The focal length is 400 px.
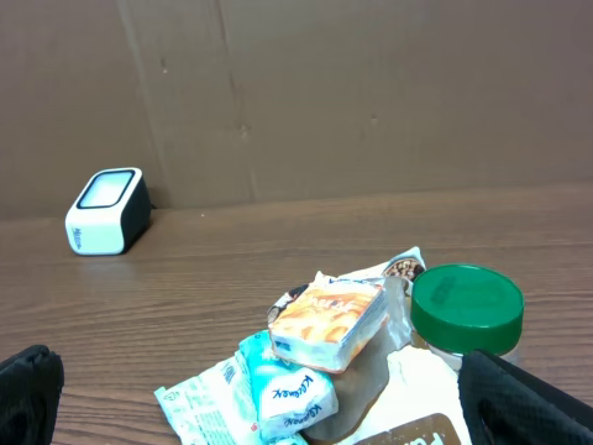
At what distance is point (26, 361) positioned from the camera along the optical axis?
0.079 metres

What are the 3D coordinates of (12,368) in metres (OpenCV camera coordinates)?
(-0.056, 0.029, 0.075)

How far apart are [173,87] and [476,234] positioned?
0.457 m

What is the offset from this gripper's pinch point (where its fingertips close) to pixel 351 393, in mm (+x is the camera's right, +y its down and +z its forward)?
(39, 67, 145)

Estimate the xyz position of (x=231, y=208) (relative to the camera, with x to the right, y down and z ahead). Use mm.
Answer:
(-105, -23, 638)

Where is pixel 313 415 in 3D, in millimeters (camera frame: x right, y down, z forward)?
(9, 112, 233)

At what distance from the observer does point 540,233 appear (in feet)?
1.531

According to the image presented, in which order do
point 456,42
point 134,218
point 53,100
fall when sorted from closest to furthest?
point 456,42, point 134,218, point 53,100

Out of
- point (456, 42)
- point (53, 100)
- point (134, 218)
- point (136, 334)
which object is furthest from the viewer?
point (53, 100)

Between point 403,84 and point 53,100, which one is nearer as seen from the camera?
point 403,84

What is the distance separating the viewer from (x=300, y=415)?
23.0 centimetres

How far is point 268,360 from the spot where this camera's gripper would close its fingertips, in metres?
0.174

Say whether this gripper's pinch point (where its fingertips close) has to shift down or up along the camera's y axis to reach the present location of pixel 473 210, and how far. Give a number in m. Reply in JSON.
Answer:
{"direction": "up", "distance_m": 0.050}

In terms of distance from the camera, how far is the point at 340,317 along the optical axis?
0.806 feet

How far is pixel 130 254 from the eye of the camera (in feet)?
1.773

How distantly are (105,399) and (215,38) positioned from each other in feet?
1.514

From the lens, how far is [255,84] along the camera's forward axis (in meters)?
0.568

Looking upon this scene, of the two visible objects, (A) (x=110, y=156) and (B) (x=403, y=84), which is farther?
(A) (x=110, y=156)

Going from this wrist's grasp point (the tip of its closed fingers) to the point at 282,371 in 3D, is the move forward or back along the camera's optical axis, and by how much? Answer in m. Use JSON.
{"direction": "forward", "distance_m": 0.155}

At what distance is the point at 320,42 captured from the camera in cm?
53.3

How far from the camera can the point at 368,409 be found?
0.234 m

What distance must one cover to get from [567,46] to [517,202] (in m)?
0.195

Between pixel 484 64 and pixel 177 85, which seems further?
pixel 177 85

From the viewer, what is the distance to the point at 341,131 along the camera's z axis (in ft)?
1.912

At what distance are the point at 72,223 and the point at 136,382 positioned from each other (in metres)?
0.299

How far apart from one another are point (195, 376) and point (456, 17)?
50.4 cm

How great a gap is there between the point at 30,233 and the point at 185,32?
430 mm
